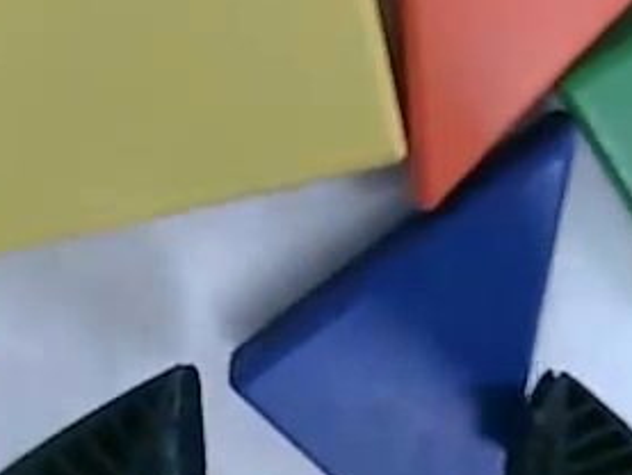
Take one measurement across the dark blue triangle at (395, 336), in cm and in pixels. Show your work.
True size ≈ 3.3 cm
Edge pixels: (280, 314), (529, 363)
Apparent size = √((529 - 280)² + (363 - 314)²) = 254 px
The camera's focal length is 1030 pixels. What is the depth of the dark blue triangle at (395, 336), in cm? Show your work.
Depth = focal length × true size / apparent size = 1030 × 3.3 / 254 = 13.4 cm
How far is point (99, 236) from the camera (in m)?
0.14
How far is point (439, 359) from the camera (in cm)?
13.4
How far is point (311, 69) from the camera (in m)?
0.12
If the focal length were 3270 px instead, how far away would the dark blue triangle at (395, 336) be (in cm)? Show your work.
Depth = focal length × true size / apparent size = 3270 × 3.3 / 254 = 42.5 cm
